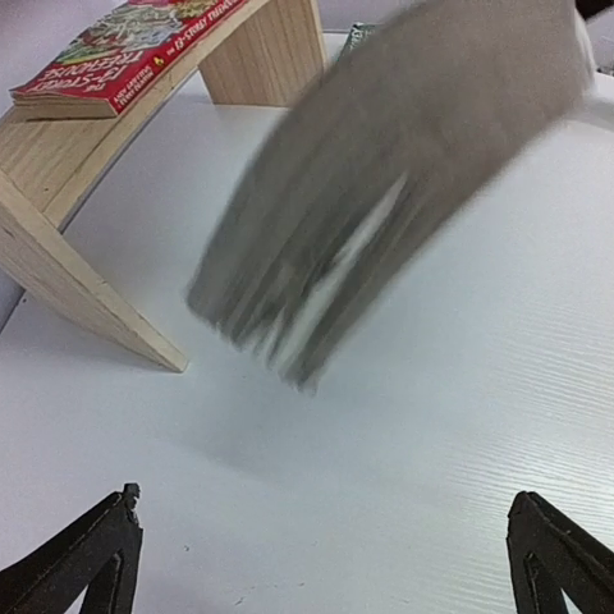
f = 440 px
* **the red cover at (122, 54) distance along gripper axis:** 25.9 cm
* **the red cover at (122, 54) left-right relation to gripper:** left
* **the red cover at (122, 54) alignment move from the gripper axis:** 15.5 cm to the left and 14.1 cm up
